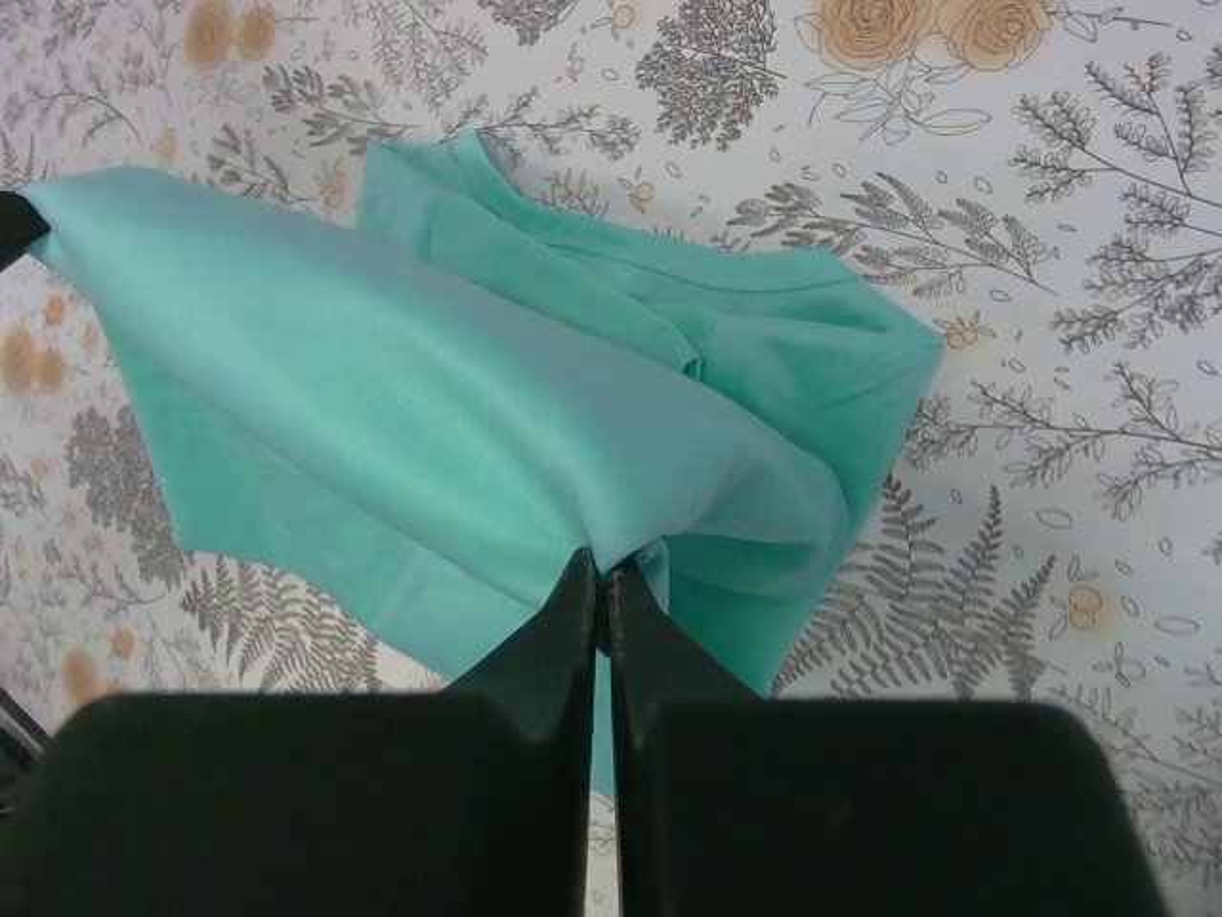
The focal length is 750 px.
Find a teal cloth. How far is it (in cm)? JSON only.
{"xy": [405, 434], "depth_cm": 16.1}
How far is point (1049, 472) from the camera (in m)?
0.239
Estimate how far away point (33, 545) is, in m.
0.504
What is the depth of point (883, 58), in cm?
25.7
